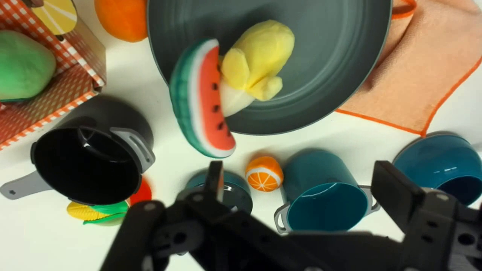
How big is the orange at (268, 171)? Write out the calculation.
Real size ~ 5.2 cm
Endpoints: (248, 182), (280, 166)
Apparent size = sqrt((280 - 248)**2 + (182 - 166)**2) = 36 px
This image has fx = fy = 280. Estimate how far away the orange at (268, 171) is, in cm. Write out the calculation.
Distance = focal length * real size / apparent size = 280 * 5.2 / 36 = 40.4 cm
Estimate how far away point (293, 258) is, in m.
0.075
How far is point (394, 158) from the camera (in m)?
0.447
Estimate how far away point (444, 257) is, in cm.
7.6
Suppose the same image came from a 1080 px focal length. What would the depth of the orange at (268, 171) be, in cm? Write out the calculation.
Distance = focal length * real size / apparent size = 1080 * 5.2 / 36 = 156.0 cm
